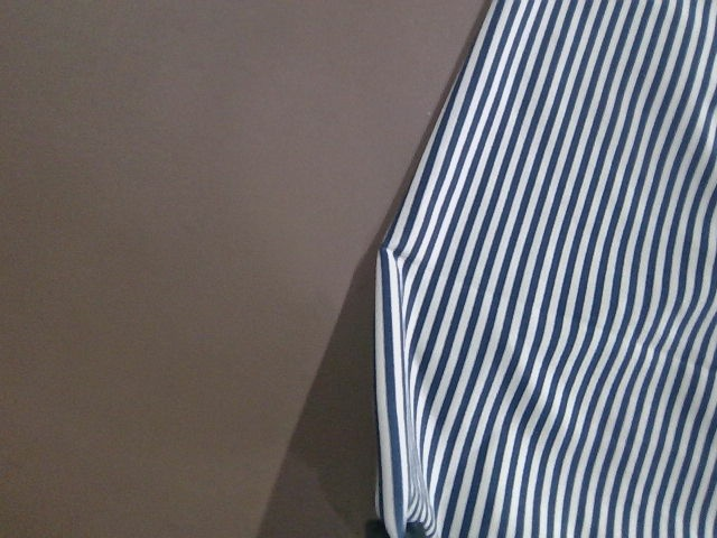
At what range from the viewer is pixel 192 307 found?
0.663 feet

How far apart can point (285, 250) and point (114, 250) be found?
0.215 feet

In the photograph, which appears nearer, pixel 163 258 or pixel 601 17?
pixel 163 258

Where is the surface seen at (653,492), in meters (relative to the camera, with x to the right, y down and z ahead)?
(0.121, 0.091, 0.213)

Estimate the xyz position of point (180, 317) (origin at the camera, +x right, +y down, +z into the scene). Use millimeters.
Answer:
(-69, 18, 201)

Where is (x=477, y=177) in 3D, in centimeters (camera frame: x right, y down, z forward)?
(4.9, -3.9, 21.5)

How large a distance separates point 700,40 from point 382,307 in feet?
0.612

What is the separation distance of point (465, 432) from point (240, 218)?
0.122 metres

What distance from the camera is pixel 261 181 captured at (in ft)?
0.685

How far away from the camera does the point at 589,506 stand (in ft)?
0.686

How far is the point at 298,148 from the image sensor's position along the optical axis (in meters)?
0.211

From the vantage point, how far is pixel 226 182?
208 mm

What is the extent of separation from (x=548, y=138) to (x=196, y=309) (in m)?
0.161

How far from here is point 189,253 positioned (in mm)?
204

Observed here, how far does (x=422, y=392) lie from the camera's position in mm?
203

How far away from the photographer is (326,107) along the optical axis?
0.700 ft

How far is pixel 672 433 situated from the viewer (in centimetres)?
21.7

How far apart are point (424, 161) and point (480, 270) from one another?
0.164ft

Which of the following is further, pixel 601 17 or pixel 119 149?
pixel 601 17

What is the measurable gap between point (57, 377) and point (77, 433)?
2.2 cm

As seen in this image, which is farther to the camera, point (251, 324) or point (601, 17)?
point (601, 17)
